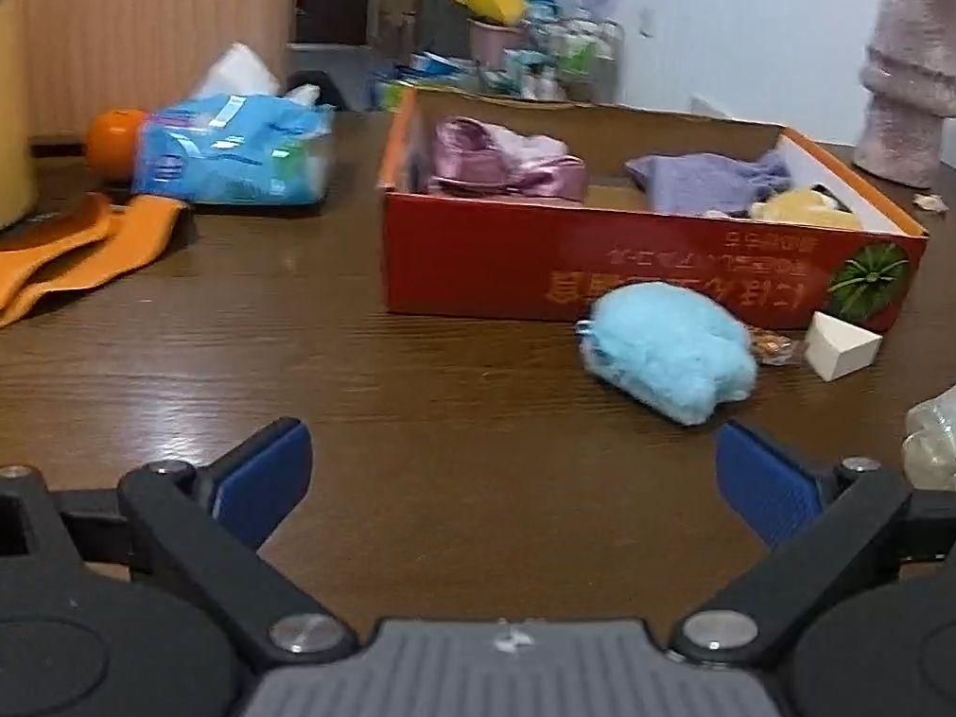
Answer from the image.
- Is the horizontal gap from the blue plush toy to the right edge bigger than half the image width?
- no
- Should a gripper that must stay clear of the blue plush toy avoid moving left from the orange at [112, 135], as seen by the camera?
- no
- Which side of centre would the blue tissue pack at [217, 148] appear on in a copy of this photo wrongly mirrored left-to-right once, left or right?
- right
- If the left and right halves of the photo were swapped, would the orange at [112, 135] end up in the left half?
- no
